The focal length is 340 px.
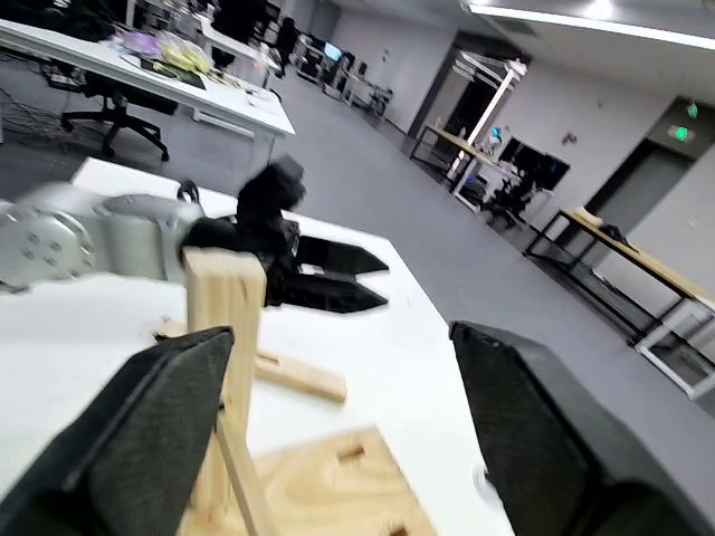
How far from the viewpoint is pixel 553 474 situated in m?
0.06

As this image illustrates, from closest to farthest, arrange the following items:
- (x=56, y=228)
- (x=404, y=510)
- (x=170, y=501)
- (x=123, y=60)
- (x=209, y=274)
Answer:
(x=170, y=501), (x=209, y=274), (x=56, y=228), (x=404, y=510), (x=123, y=60)

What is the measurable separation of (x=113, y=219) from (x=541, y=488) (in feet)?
0.92

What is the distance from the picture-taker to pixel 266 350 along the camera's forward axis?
0.44 meters

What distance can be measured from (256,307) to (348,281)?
6.8cm

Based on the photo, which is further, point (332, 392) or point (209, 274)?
point (332, 392)

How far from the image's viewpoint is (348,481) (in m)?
0.35

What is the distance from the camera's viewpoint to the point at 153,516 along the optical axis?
0.06m

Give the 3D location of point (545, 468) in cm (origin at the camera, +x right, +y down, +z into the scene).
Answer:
(3.5, 3.0, 6.1)

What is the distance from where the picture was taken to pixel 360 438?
391mm

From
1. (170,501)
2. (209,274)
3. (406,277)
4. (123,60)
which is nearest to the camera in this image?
(170,501)

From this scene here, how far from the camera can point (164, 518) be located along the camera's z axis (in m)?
0.07

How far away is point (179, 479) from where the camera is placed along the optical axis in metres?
0.07

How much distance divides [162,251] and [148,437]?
0.22 meters

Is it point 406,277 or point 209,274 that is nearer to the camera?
point 209,274

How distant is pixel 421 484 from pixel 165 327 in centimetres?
34.5

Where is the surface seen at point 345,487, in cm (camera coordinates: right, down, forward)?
(-0.5, 19.0, 34.1)

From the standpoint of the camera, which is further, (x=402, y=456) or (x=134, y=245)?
(x=402, y=456)

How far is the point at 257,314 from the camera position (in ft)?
0.62

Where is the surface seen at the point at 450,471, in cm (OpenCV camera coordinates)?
(11.9, 20.6, 40.5)

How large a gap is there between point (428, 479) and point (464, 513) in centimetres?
4.8

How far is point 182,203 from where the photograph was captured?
0.26 m

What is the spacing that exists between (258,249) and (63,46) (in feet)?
3.97
